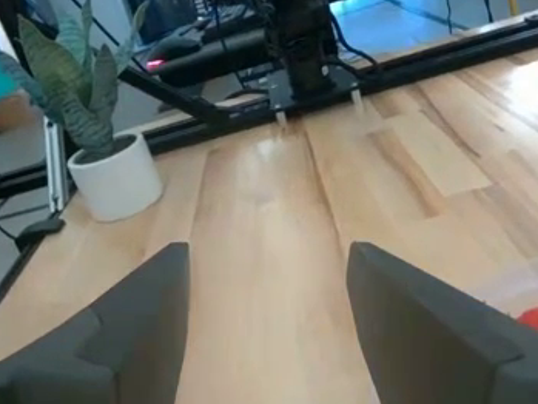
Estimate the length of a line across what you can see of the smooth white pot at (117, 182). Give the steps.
Physical span: about 8.7 cm
Opposite edges: (82, 193), (153, 162)
Span in the image = sqrt((153 - 82)^2 + (193 - 162)^2) = 77 px
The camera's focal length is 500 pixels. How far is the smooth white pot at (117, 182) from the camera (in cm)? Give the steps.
Depth = focal length * physical span / span in the image = 500 * 8.7 / 77 = 56.5 cm
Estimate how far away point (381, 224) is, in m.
0.410
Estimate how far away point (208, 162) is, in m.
0.653
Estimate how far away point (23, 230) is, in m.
0.608
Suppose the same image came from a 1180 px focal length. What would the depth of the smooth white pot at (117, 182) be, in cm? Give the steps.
Depth = focal length * physical span / span in the image = 1180 * 8.7 / 77 = 133.3 cm
